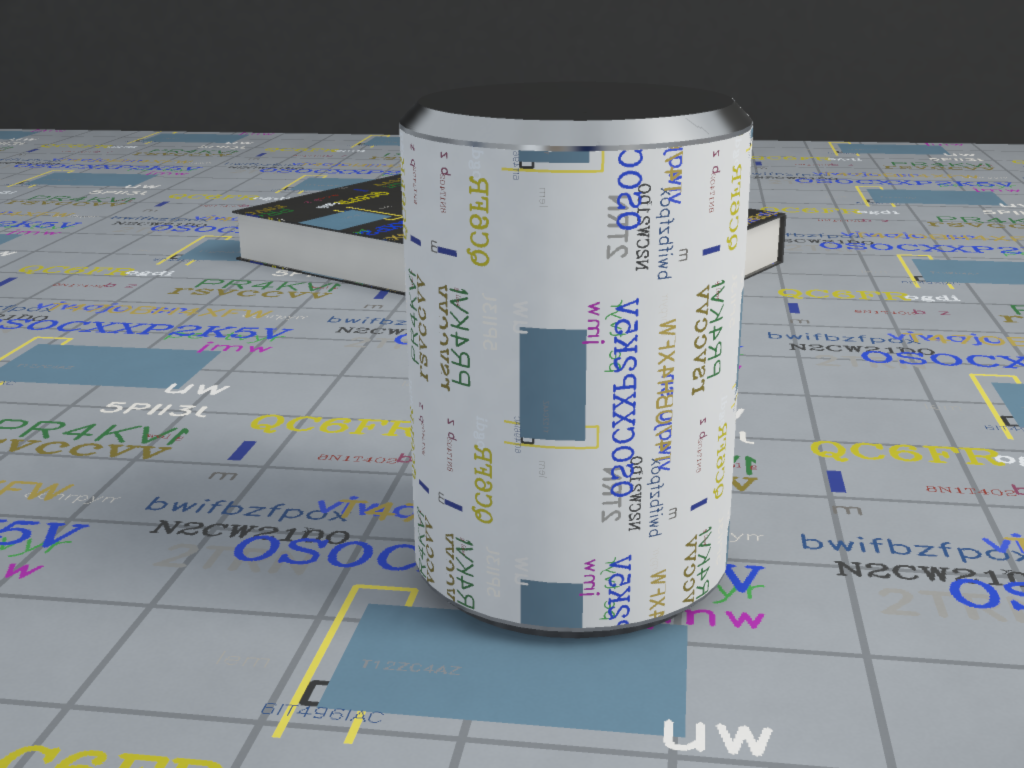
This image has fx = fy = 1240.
* **the surface at column 392, row 209 depth from viewpoint (inches):** 22.7
* **camera range to the surface at column 528, row 147 (inches):** 9.0
* **the can at pixel column 574, row 347 distance from viewpoint (inches):** 9.4
* **the surface at column 615, row 277 distance from lens (inches):** 9.3
* **the surface at column 625, row 90 camera distance (inches):** 10.8
* **the surface at column 844, row 177 depth estimate (inches):** 30.3
